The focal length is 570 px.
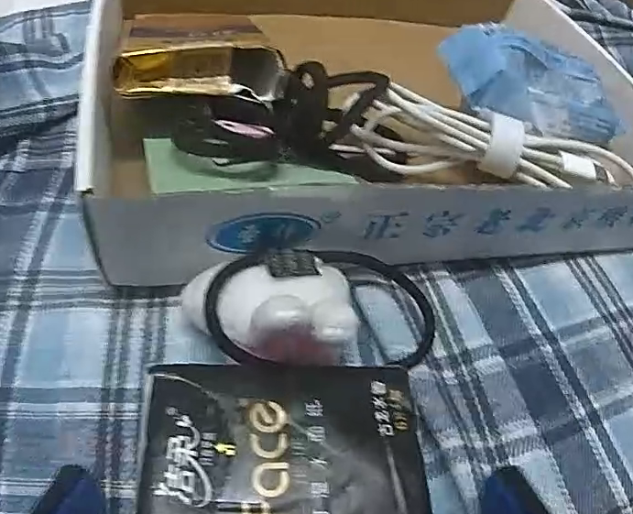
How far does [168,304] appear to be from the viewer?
0.163 meters

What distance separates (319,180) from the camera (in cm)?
19.0

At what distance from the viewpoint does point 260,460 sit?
0.371 feet

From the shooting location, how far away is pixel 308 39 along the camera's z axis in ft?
0.907

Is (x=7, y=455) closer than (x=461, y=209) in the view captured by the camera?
Yes

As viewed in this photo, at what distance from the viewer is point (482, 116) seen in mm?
206

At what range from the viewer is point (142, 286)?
6.30 inches

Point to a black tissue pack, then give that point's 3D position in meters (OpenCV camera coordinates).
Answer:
(283, 472), at (-0.007, 0.045, 0.112)

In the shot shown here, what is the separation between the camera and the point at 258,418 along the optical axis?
11.9 centimetres

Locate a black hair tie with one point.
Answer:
(384,298)

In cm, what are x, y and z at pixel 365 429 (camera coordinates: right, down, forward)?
(1.1, 3.8, 12.1)

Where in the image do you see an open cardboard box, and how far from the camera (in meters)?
[384, 229], 0.164 meters

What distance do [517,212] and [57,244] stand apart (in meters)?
0.149

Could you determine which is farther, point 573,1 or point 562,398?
point 573,1

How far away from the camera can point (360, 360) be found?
0.517ft

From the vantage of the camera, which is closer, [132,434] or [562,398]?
[132,434]

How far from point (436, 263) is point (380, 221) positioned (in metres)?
0.038

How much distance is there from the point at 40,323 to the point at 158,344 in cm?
3.8

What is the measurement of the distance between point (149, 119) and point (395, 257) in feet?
0.315

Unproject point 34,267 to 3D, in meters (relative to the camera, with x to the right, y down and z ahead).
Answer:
(-0.091, 0.002, 0.166)
